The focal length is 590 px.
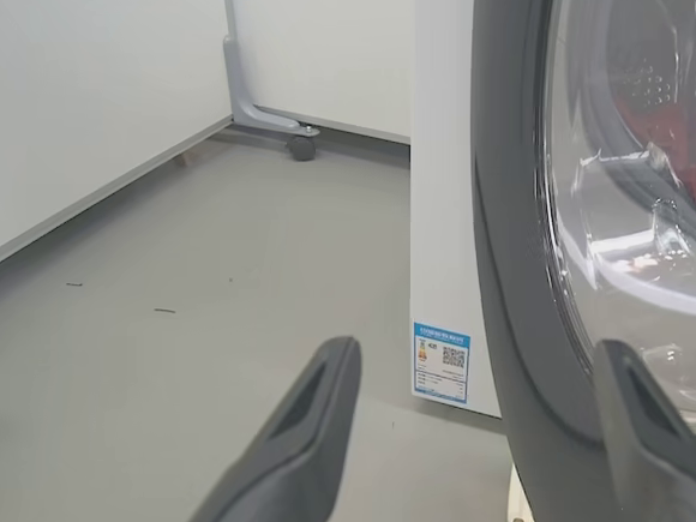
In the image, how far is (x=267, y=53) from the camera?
1337 millimetres

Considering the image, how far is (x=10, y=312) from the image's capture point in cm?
94.3

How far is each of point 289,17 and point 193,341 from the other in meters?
0.73

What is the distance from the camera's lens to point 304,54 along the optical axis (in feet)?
4.25

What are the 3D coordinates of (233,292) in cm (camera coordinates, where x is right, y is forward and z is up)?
(-16.9, 95.7, -5.1)

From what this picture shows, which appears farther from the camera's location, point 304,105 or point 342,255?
point 304,105

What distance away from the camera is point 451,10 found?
17.50 inches

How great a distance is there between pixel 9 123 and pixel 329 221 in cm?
48.8

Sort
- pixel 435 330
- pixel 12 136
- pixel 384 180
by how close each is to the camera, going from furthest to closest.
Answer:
pixel 384 180
pixel 12 136
pixel 435 330

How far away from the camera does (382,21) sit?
1172 mm

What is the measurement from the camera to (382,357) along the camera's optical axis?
0.80 meters

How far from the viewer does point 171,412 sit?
74.6 cm

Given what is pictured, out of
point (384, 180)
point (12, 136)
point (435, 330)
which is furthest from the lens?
point (384, 180)

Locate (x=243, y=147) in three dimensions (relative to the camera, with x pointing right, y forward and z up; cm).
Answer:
(-23.3, 146.7, 26.1)

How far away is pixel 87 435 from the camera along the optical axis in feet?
2.38

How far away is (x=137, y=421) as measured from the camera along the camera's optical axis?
737 millimetres

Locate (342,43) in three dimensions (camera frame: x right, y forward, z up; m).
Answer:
(-0.005, 1.238, 0.436)

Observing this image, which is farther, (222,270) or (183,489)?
(222,270)

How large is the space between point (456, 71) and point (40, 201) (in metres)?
0.75

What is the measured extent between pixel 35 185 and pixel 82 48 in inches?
8.72

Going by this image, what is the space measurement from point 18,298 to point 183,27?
57.5 centimetres

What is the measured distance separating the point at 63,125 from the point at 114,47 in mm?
166

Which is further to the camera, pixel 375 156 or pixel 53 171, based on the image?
pixel 375 156
